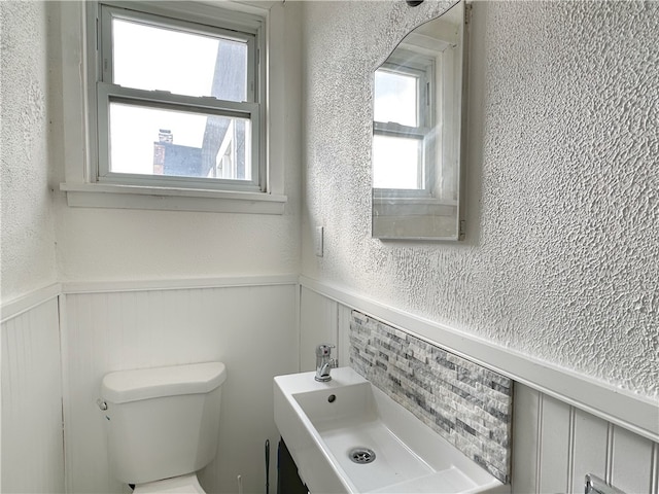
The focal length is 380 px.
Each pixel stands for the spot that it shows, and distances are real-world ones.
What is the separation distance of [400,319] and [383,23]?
836 mm

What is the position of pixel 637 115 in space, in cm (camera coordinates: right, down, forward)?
(41, -17, 50)

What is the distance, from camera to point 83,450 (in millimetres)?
1437

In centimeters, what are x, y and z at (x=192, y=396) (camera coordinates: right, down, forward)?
(-51, 55, 140)

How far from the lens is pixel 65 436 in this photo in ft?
4.61

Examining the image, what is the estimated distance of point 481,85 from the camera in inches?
29.5

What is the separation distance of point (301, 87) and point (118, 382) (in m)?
1.40

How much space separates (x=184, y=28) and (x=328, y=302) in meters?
1.28

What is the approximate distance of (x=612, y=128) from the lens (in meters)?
0.53

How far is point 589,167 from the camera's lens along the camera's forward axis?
562mm

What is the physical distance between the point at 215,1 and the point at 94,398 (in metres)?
1.65

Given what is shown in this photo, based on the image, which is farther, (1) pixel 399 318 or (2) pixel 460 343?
(1) pixel 399 318

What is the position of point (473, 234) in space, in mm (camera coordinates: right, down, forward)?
(293, -26, 777)

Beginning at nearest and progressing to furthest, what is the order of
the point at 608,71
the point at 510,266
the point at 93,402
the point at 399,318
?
the point at 608,71
the point at 510,266
the point at 399,318
the point at 93,402

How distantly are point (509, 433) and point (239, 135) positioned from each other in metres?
1.50

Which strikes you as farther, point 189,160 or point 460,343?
point 189,160

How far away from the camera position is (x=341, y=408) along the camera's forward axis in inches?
44.8

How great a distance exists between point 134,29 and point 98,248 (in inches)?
35.3

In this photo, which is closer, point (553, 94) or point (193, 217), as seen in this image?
point (553, 94)

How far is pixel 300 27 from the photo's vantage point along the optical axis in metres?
1.70

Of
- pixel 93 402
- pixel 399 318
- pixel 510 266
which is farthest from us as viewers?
pixel 93 402

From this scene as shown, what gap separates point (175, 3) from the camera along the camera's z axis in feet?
5.05

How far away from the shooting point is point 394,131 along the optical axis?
1.03m
